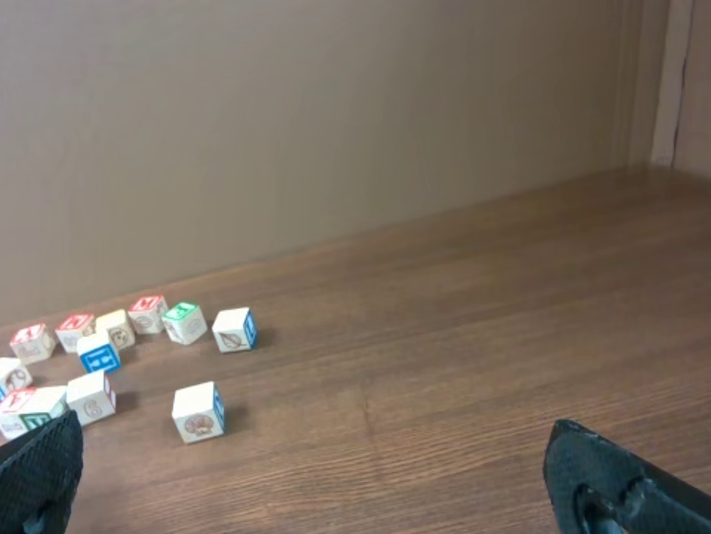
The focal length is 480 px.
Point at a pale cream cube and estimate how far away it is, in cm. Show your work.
Pixel: (89, 398)
Opposite edges: (83, 377), (98, 419)
Apparent size = √((98 − 83)² + (419 − 377)²) = 45 px
Actual size ≈ 3.7 cm
Distance from the camera = focal length × actual size / apparent size = 480 × 3.7 / 45 = 39.5 cm
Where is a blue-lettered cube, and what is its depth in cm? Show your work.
Pixel: (234, 325)
Opposite edges: (214, 333), (255, 327)
Apparent size = √((255 − 214)² + (333 − 327)²) = 41 px
Actual size ≈ 3.8 cm
Distance from the camera = focal length × actual size / apparent size = 480 × 3.8 / 41 = 44.5 cm
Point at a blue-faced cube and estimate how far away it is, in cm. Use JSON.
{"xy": [3, 377], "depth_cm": 45.4}
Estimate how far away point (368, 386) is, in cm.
37.3
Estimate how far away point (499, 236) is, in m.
0.55
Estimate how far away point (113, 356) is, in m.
0.47
